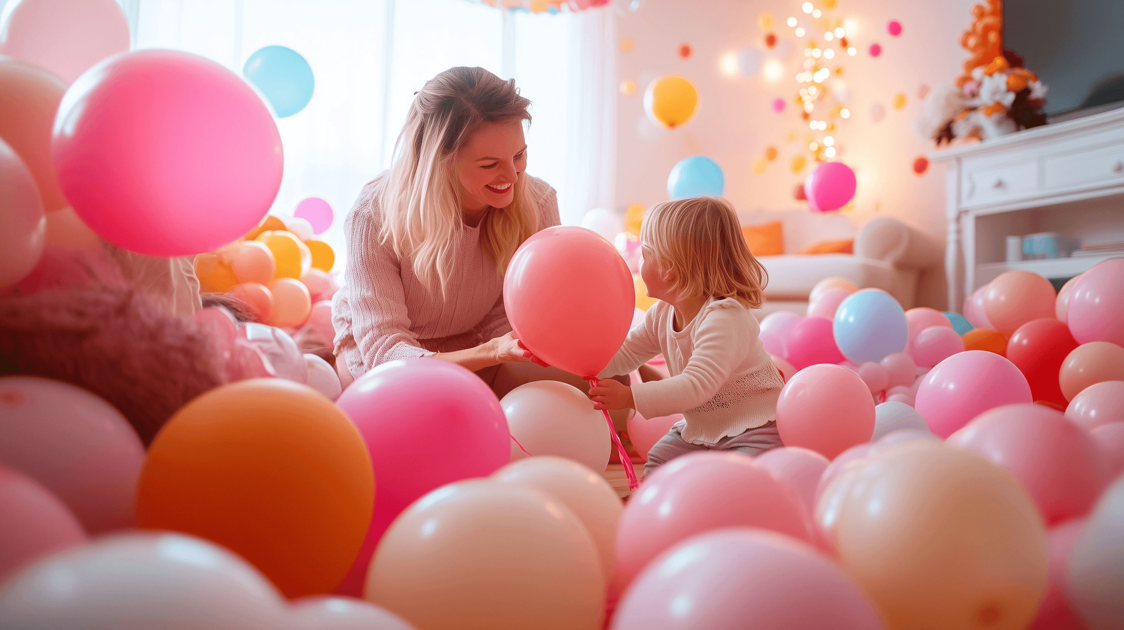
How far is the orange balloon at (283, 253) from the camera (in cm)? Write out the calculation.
Opposite edges: (256, 237), (310, 266)
Actual size ≈ 24.5 cm
Apparent size = √((310 − 256)² + (266 − 237)²) = 61 px
Focal length ≈ 740 px
Depth = focal length × actual size ÷ apparent size = 740 × 24.5 ÷ 61 = 297.2 cm
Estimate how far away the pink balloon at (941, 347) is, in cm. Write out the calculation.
Opposite edges: (914, 361), (960, 336)
Actual size ≈ 14.9 cm
Apparent size = √((960 − 914)² + (361 − 336)²) = 52 px
Depth = focal length × actual size ÷ apparent size = 740 × 14.9 ÷ 52 = 212.0 cm
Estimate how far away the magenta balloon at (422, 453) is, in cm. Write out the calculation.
Opposite edges: (336, 590), (509, 436)
Actual size ≈ 26.4 cm
Apparent size = √((509 − 336)² + (590 − 436)²) = 232 px
Depth = focal length × actual size ÷ apparent size = 740 × 26.4 ÷ 232 = 84.2 cm
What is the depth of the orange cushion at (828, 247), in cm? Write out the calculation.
Opposite edges: (796, 252), (853, 251)
Actual size ≈ 31.6 cm
Apparent size = √((853 − 796)² + (252 − 251)²) = 57 px
Depth = focal length × actual size ÷ apparent size = 740 × 31.6 ÷ 57 = 410.2 cm
